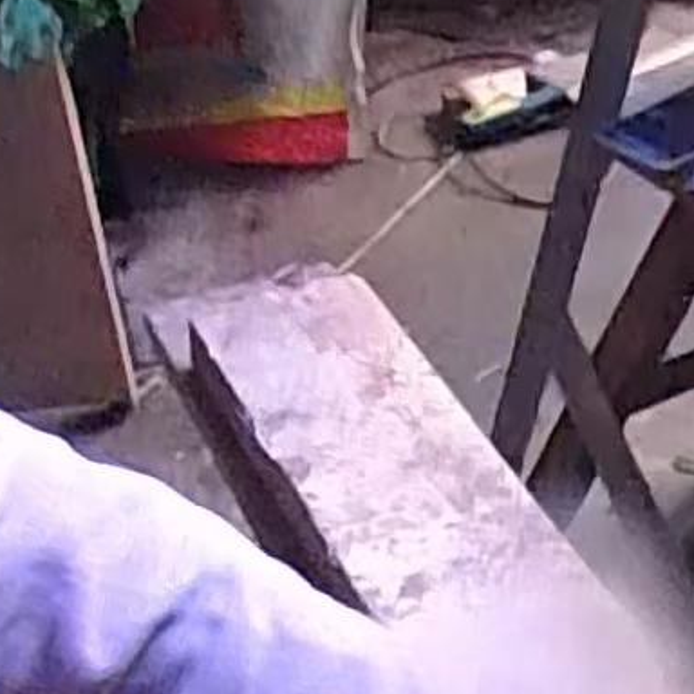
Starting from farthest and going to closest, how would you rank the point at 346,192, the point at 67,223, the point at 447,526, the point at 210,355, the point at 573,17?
the point at 573,17 > the point at 346,192 > the point at 67,223 > the point at 210,355 > the point at 447,526

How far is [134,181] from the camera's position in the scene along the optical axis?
5.724 ft

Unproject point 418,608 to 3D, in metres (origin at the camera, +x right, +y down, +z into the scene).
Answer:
(0.032, 0.118, 0.560)

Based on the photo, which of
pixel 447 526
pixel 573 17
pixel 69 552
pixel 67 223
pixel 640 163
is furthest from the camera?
pixel 573 17

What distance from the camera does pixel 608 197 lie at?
183.2 centimetres

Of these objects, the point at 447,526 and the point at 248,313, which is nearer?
the point at 447,526

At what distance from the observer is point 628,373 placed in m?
1.12

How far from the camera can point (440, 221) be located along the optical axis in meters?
1.81

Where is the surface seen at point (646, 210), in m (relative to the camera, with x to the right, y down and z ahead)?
(0.426, -0.192, 1.819)

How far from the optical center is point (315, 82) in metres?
1.74

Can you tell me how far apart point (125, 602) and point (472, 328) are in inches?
60.44

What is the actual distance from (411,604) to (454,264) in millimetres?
1278

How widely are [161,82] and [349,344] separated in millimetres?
1212

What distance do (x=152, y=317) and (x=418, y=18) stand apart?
1.51 metres

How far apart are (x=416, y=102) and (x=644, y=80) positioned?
0.86m

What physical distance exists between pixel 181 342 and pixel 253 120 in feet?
3.67

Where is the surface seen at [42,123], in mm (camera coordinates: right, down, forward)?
(-269, -196, 1120)

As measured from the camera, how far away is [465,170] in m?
1.78

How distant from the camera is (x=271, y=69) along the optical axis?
5.786ft

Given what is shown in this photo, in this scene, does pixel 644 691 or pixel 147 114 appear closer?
pixel 644 691

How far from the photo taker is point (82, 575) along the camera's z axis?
0.30 m

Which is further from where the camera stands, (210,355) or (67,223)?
(67,223)

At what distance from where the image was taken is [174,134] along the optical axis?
75.23 inches
